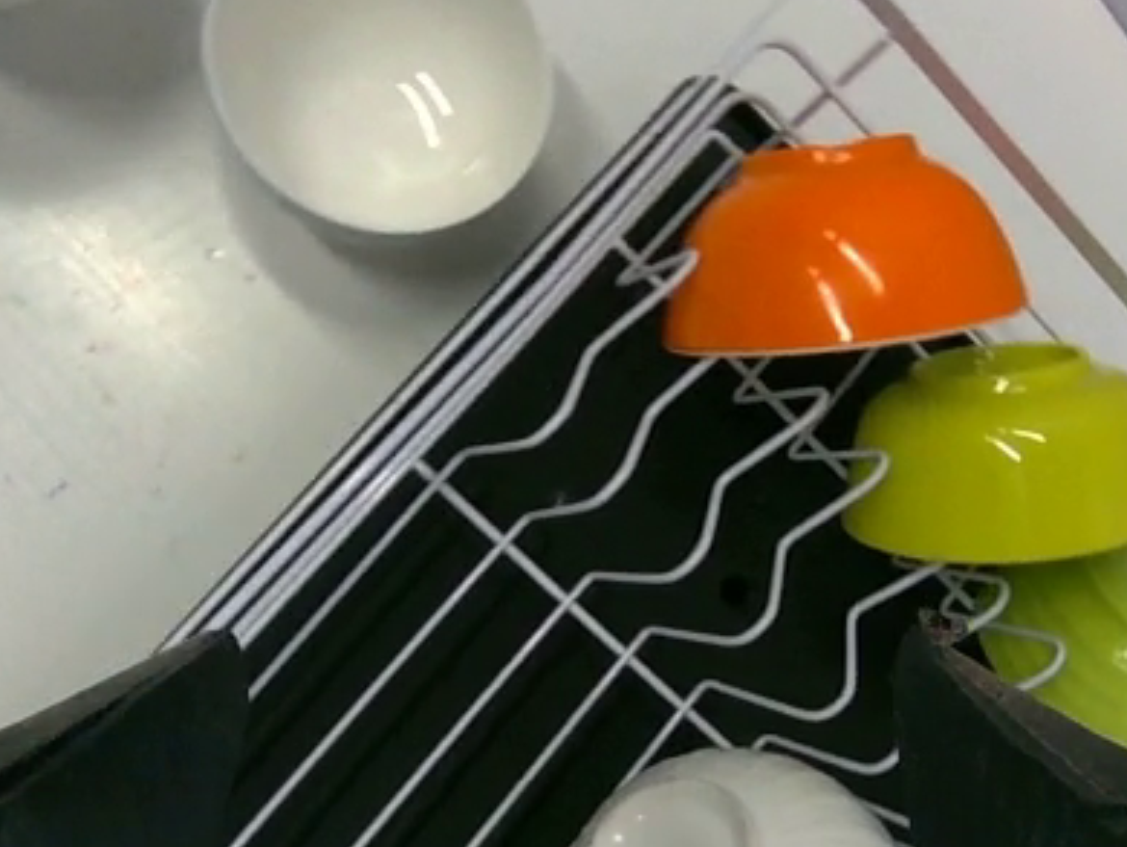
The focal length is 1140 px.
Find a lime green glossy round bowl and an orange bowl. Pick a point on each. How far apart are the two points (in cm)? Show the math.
Lime green glossy round bowl: at (1027, 452), depth ≈ 34.8 cm
Orange bowl: at (859, 244), depth ≈ 32.5 cm
Gap in the image plane ≈ 8.1 cm
Depth gap = 34.8 - 32.5 = 2.3 cm
Total distance = √(gap in the image plane² + depth gap²) = √(8.1² + 2.3²) = 8.4 cm
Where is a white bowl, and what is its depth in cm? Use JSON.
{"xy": [380, 65], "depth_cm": 41.6}
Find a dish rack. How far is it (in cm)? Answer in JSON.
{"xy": [570, 570], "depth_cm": 39.6}
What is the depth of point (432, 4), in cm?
40.7
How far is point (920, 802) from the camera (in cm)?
13.7
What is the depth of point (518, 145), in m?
0.401
